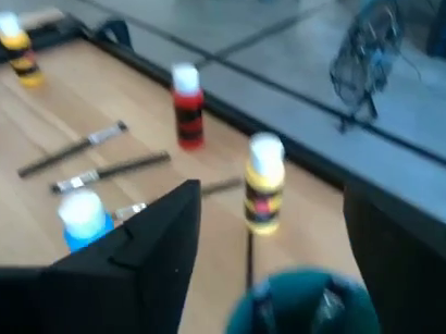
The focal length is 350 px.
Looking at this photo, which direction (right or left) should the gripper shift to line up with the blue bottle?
Left.
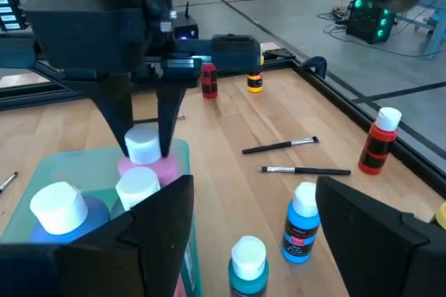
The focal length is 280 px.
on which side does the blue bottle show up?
Right.
